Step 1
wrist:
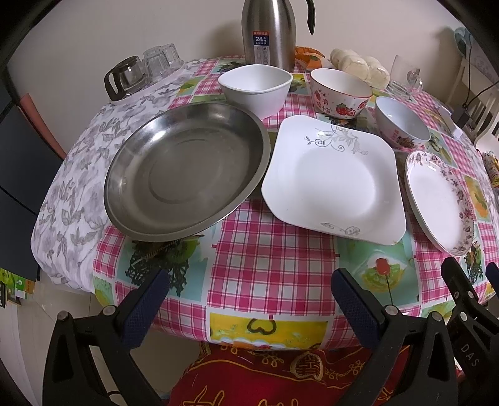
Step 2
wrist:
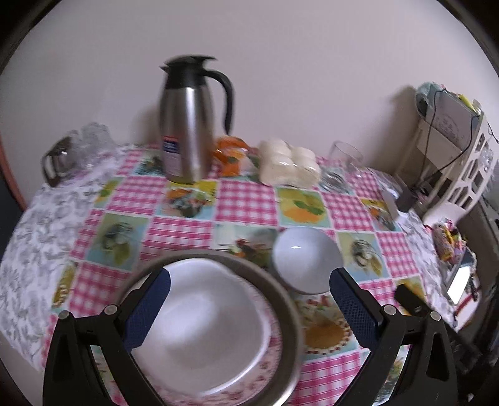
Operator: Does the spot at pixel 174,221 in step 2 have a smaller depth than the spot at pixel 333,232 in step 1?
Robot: No.
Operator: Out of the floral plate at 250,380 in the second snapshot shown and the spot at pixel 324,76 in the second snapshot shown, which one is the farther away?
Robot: The spot at pixel 324,76 in the second snapshot shown.
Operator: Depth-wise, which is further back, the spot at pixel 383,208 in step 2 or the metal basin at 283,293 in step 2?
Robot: The spot at pixel 383,208 in step 2.
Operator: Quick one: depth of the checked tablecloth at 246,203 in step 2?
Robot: 392 mm.
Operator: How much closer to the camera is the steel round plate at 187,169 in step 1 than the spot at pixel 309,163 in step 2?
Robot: 162 mm.
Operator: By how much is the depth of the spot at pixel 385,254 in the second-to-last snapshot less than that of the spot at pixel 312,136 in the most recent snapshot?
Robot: 376 mm.
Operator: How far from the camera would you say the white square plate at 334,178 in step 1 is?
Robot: 217 mm.
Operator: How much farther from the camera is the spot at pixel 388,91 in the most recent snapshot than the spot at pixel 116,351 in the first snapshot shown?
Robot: 367 mm.
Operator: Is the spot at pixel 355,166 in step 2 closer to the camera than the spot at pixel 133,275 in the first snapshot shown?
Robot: No.
